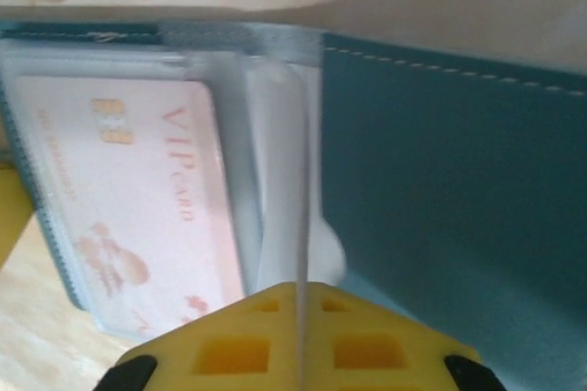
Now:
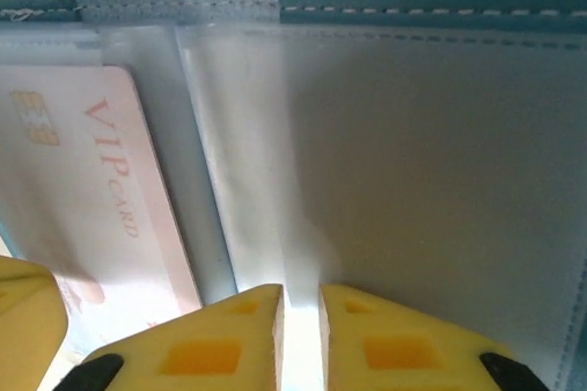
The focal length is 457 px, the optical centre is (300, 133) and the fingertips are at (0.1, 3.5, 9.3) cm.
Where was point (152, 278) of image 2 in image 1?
[198, 258]
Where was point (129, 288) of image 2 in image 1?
[173, 268]
